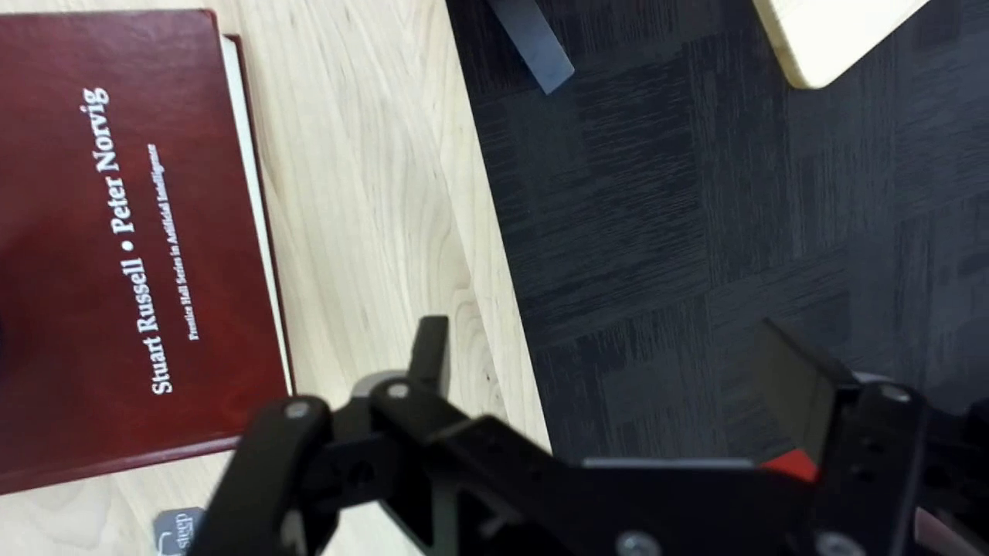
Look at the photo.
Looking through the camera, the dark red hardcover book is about 249 mm away.
